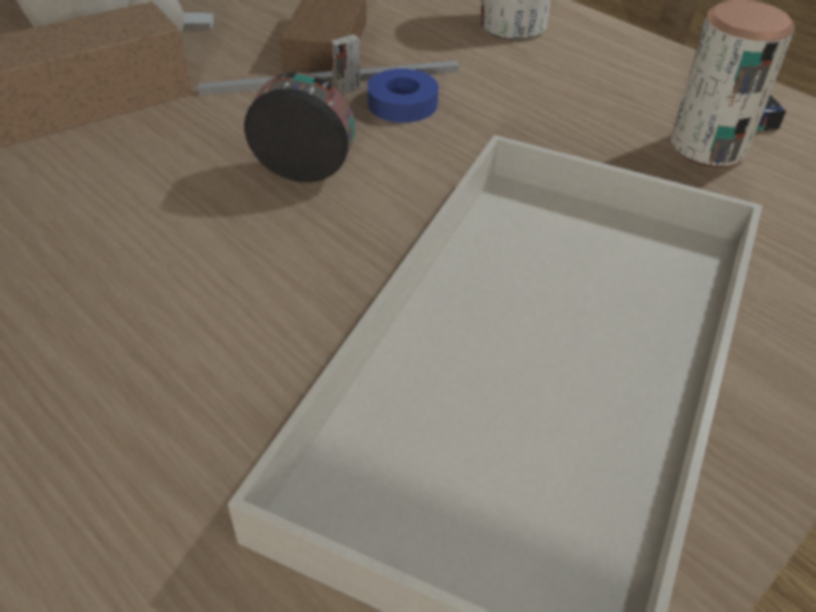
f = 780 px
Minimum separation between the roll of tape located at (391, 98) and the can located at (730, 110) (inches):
8.4
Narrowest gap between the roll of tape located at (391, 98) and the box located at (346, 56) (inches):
0.6
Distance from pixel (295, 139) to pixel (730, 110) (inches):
13.9
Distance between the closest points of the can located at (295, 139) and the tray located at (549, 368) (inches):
3.8
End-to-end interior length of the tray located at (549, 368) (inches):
14.5
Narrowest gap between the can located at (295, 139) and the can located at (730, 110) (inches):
11.0
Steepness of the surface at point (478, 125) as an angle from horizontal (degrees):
0
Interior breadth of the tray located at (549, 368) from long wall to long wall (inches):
7.9
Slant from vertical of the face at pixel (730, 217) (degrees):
0
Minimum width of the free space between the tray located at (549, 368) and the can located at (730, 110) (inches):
3.6
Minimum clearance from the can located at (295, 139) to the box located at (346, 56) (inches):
4.4
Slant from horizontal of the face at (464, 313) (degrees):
0
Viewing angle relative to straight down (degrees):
46
